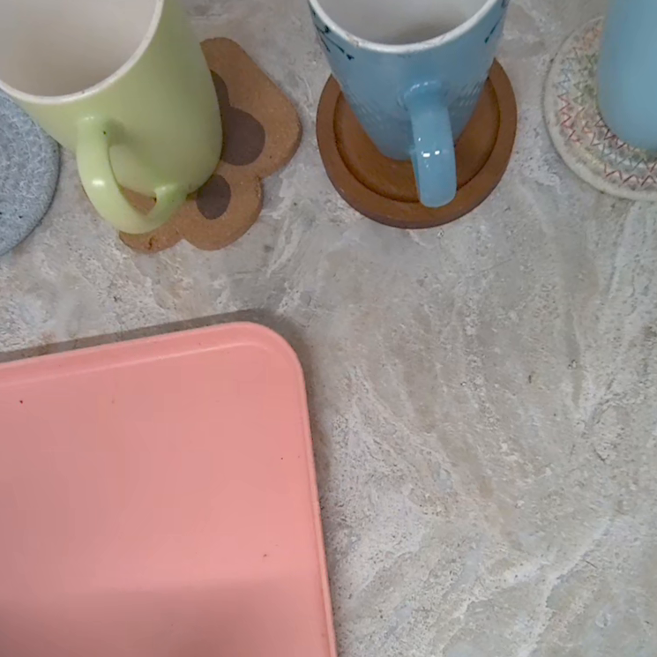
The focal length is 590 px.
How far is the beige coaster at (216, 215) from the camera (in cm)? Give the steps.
Physical size ≈ 10.4 cm
Edge pixels: (187, 240), (260, 69)
Size in pixels = sqrt((260 - 187)^2 + (240 - 69)^2) = 186 px
Depth = focal length * physical size / size in pixels = 590 * 10.4 / 186 = 33.0 cm
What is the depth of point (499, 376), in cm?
30.7
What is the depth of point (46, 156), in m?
0.347
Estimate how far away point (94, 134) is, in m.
0.238
